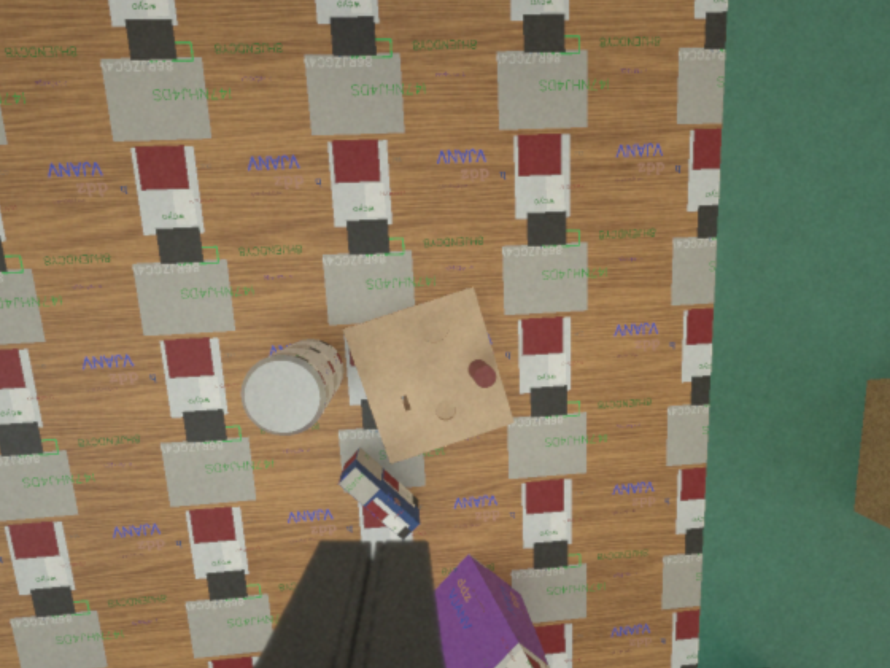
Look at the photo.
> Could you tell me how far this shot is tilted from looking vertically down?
8 degrees
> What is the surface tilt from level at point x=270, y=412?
0 degrees
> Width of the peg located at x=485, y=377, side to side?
22 millimeters
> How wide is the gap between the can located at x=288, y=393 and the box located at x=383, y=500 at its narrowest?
66 millimeters
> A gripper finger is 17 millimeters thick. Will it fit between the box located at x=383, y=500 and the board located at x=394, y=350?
No
